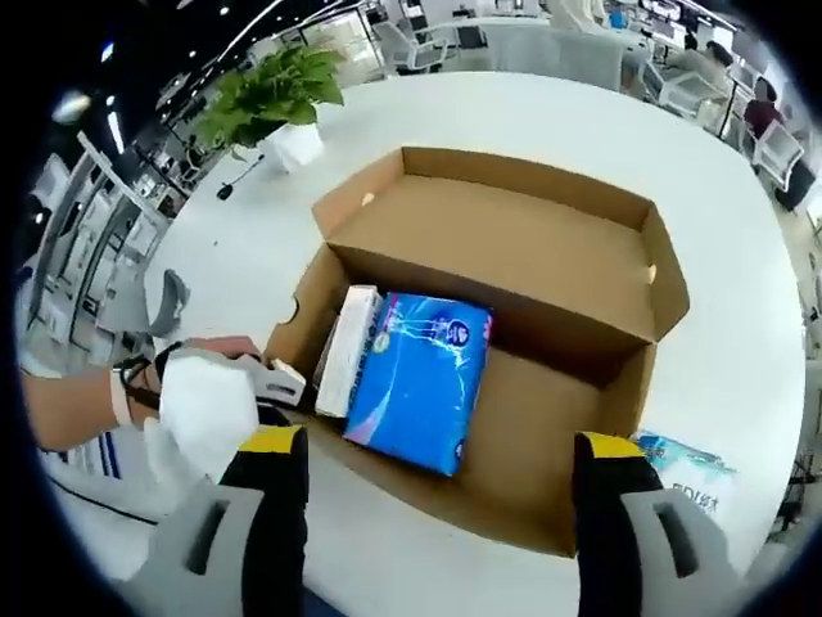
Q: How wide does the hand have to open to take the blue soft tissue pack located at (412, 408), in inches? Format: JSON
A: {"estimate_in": 3.6}
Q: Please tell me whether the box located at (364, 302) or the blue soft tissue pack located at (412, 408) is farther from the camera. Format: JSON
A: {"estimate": "box"}
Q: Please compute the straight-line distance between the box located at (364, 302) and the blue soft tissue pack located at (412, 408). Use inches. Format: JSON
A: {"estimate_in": 3.9}
